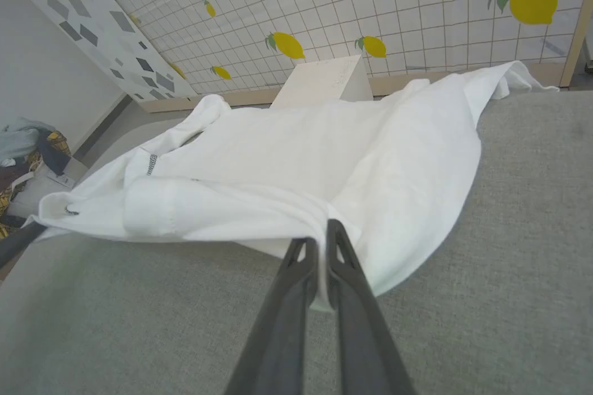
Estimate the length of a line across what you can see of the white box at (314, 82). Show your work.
Real size: about 25.1 cm
Opposite edges: (283, 85), (367, 77)
Apparent size = sqrt((367 - 283)^2 + (85 - 77)^2) = 84 px
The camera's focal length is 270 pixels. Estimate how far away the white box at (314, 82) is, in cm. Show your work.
Distance from the camera = focal length * real size / apparent size = 270 * 25.1 / 84 = 80.7 cm
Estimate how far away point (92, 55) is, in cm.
127.1
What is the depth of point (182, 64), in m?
1.102
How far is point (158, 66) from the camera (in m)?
1.155
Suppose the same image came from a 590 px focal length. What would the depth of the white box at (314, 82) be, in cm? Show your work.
Distance from the camera = focal length * real size / apparent size = 590 * 25.1 / 84 = 176.3 cm
